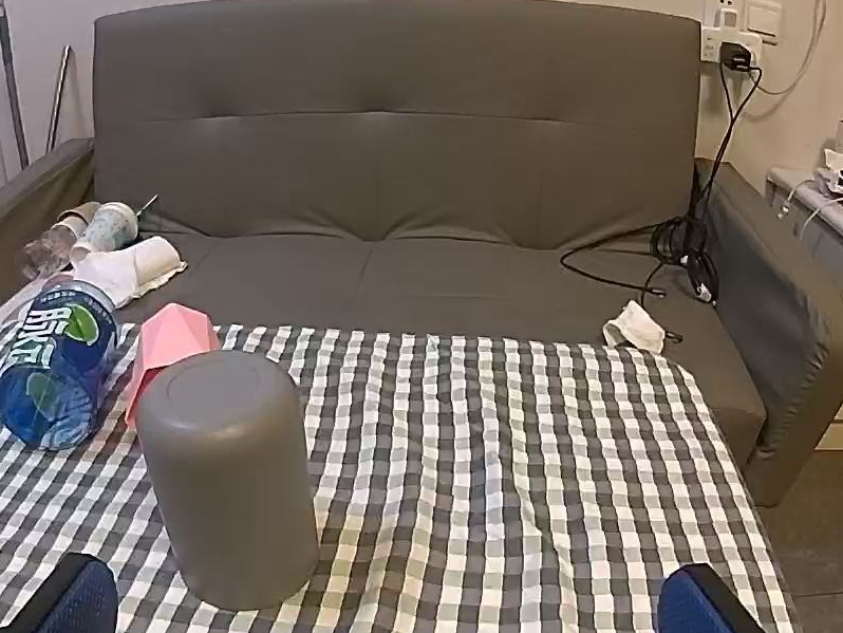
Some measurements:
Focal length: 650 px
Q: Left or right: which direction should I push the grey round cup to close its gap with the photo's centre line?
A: right
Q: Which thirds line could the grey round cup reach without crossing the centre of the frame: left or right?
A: left
